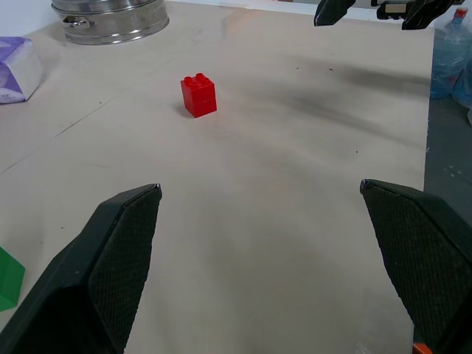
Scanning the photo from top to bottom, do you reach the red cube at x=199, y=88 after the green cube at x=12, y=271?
no

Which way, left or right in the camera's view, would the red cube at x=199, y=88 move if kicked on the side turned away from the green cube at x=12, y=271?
left

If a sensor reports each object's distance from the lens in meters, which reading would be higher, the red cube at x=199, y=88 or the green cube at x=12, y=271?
the red cube

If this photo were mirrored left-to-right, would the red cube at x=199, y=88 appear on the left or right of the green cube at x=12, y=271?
left

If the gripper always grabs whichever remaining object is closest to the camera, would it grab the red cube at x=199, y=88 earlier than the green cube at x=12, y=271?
no

